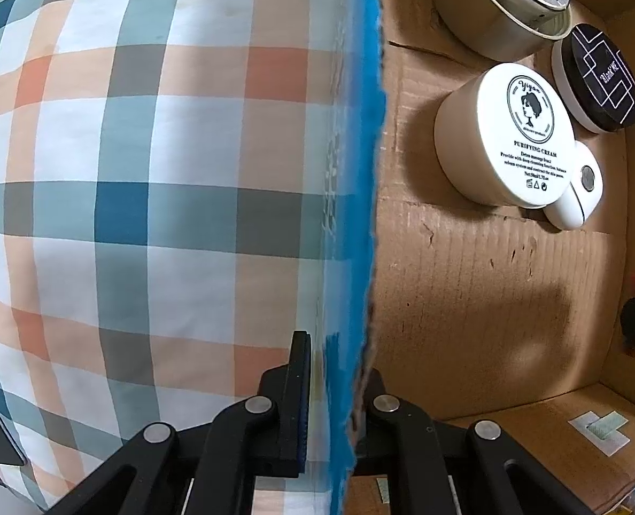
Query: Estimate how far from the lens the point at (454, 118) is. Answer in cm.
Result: Maybe 13.6 cm.
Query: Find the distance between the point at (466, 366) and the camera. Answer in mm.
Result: Depth: 178 mm.
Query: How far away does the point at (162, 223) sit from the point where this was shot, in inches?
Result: It's roughly 6.3 in from the lens.
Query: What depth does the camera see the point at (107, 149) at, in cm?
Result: Estimated at 14.8 cm.
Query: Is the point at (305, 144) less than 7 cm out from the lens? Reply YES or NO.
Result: NO
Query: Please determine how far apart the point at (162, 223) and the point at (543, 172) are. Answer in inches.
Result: roughly 7.5 in
